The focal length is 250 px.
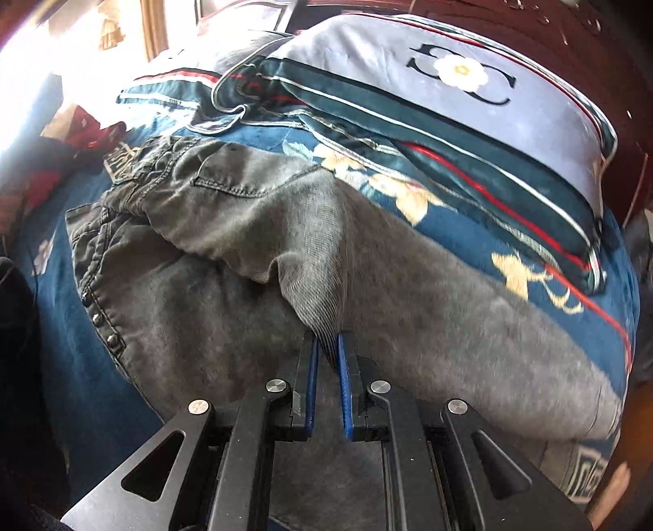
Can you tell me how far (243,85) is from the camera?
1.111 ft

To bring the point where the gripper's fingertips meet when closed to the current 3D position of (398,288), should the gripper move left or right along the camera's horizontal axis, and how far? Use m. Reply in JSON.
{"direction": "right", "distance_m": 0.053}

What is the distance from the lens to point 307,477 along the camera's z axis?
119 millimetres

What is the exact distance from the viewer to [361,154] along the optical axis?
29.7cm

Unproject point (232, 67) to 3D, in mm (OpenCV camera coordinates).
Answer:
(-173, -391, 334)

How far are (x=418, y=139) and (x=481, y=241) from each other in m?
0.164

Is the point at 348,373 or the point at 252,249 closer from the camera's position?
the point at 348,373

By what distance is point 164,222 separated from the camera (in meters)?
0.186

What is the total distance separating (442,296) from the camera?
0.557ft

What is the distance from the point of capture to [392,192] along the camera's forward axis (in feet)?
0.864

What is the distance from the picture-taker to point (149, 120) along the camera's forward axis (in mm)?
412

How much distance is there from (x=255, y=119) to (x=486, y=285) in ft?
1.319

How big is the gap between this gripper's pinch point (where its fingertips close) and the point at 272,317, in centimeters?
5.9

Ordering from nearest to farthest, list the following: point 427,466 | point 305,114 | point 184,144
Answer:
point 427,466 → point 184,144 → point 305,114

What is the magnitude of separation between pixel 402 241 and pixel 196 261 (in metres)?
0.173

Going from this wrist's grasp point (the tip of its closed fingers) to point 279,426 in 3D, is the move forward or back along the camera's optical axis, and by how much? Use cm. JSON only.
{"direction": "back", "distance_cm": 6.7}

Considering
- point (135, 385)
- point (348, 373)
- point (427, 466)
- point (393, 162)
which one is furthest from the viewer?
point (393, 162)

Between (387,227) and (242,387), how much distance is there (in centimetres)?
16.0

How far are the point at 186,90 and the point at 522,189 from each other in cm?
61.7

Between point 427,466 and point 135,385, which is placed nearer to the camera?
point 427,466

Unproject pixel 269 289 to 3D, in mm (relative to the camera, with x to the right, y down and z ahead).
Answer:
(-41, 13, 187)

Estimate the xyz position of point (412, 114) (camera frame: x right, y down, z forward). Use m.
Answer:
(0.126, -0.224, 0.289)

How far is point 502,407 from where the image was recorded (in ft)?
0.419

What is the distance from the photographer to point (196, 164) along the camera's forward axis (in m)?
0.209

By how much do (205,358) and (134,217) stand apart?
162 millimetres

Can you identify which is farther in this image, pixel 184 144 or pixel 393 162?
pixel 393 162

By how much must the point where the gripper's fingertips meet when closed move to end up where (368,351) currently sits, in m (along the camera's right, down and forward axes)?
(0.027, 0.013, 0.021)
